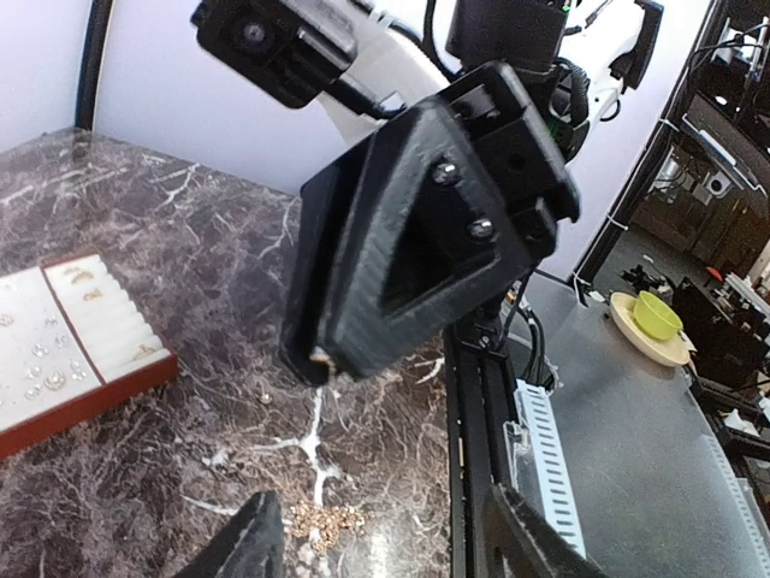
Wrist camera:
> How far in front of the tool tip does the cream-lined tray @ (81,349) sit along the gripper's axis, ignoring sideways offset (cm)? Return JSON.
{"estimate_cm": 13.8}
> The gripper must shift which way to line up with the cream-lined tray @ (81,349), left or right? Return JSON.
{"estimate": "left"}
